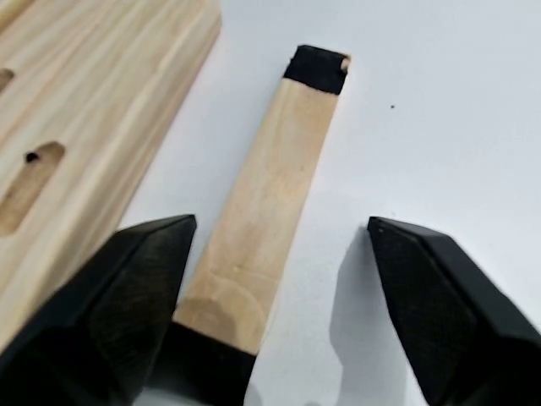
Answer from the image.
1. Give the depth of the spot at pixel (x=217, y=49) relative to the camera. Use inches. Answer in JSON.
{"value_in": 5.4}
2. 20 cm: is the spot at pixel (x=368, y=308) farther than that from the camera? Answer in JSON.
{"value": false}
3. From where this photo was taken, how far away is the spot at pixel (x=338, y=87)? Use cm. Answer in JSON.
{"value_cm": 11.3}
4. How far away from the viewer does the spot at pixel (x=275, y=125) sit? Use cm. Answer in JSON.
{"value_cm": 10.5}
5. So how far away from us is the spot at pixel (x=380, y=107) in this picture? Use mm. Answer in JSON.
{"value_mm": 121}
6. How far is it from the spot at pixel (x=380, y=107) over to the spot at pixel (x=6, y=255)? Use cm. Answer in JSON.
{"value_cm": 15.0}
